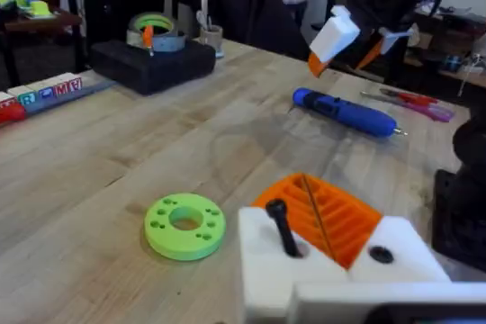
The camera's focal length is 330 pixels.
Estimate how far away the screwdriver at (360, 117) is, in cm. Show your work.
Actual size ≈ 23.7 cm
Edge pixels: (294, 92), (406, 134)
Size in pixels = √((406 − 294)² + (134 − 92)²) = 120 px
Distance = focal length × actual size / size in pixels = 330 × 23.7 / 120 = 65.2 cm
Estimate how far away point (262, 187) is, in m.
0.458
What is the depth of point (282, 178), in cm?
48.4
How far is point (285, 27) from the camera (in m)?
1.580
